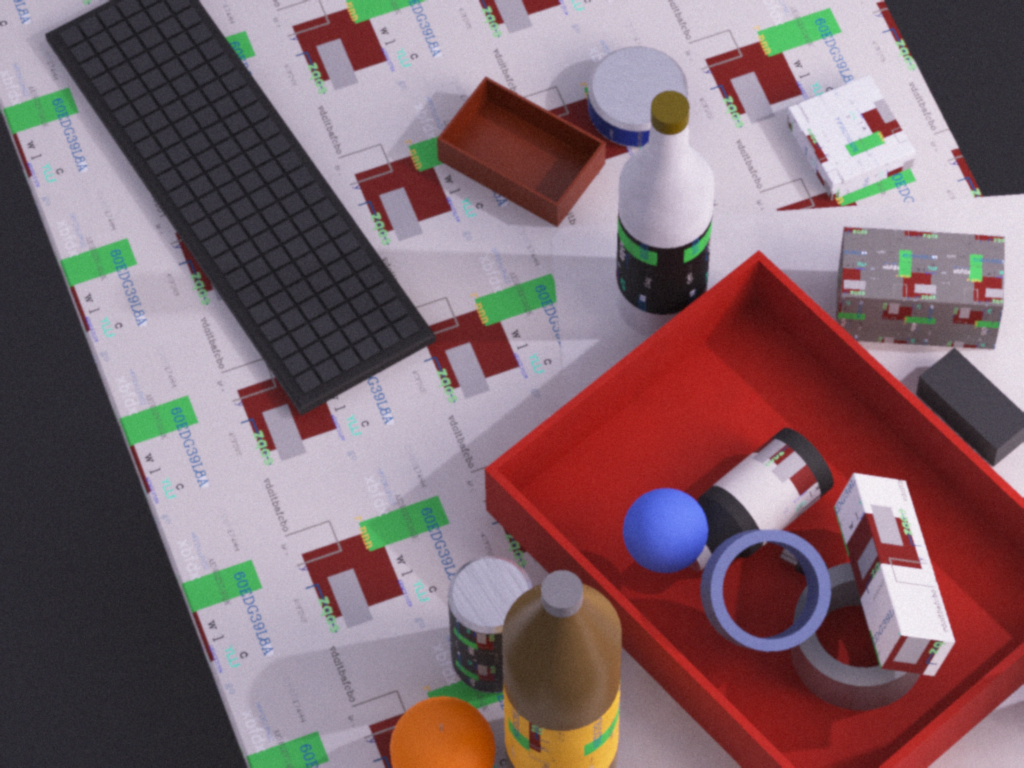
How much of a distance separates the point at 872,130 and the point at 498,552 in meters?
0.50

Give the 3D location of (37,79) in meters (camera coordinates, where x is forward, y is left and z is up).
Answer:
(3.422, 0.409, 0.262)

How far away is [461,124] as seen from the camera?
11.084ft

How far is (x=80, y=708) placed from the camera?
4081mm

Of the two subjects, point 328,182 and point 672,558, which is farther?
point 328,182

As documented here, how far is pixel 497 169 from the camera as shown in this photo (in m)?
3.37

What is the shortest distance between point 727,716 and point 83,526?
1279mm

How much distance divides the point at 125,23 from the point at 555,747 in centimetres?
81.6

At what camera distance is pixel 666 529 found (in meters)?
3.09

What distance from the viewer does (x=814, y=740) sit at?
3122mm

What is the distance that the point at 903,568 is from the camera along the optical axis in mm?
3077

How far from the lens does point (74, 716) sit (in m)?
4.08

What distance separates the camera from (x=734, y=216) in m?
3.35

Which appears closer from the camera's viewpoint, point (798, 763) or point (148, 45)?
point (798, 763)

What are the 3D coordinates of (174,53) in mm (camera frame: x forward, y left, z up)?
(3416, 290, 284)

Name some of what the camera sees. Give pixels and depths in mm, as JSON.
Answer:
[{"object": "bottle", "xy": [561, 676], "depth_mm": 2889}]

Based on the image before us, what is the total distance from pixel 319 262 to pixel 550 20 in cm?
31.6
